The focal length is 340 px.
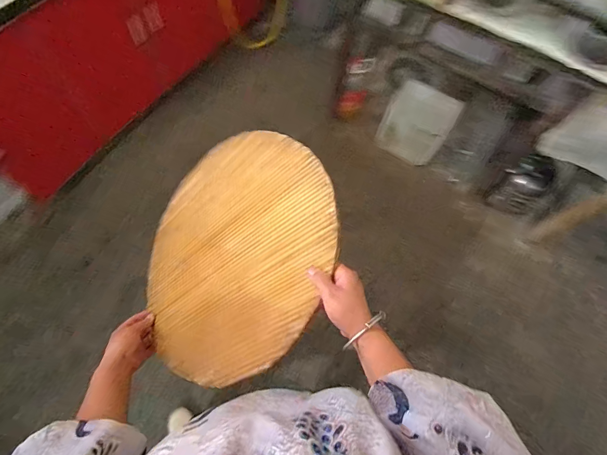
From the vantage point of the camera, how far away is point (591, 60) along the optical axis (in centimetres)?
100.1

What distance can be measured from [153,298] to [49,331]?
113.3cm

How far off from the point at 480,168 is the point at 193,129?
5.257ft

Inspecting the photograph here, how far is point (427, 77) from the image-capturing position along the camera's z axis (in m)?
1.608

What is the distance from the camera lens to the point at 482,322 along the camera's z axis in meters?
1.533

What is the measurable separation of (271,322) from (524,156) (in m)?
1.560

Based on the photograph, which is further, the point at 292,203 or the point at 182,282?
the point at 182,282

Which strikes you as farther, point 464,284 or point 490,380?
point 464,284

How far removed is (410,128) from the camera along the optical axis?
176.3 centimetres

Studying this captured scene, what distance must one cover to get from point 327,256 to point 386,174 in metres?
1.549

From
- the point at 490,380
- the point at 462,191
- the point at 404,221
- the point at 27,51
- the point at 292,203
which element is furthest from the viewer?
the point at 404,221

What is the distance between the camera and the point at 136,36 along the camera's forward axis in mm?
1516

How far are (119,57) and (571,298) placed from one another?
2.483m

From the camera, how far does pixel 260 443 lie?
298mm

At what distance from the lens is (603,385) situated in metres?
1.446

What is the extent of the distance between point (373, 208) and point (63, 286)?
164.6 cm

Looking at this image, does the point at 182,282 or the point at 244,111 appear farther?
the point at 244,111

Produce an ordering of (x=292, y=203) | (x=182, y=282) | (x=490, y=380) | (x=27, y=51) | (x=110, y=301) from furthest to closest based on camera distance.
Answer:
(x=110, y=301) > (x=490, y=380) > (x=27, y=51) > (x=182, y=282) > (x=292, y=203)

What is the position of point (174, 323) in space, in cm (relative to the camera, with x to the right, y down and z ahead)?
(-23.6, 17.7, 61.6)

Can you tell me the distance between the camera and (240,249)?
59.3 centimetres

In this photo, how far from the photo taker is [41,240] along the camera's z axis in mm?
1602

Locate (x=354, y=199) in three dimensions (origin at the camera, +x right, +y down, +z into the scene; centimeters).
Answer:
(30.6, -16.8, 203.0)

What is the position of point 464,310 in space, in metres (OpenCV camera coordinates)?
(0.763, 0.393, 1.592)
